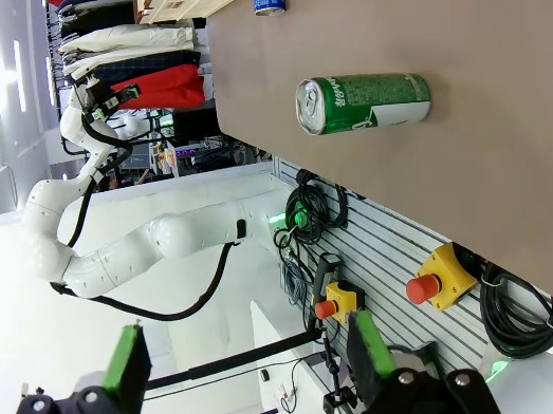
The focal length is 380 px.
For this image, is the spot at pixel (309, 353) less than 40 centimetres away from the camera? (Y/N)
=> N
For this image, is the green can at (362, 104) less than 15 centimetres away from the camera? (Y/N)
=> N
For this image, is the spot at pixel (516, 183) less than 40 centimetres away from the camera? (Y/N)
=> Y
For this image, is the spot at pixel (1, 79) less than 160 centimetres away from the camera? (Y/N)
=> N
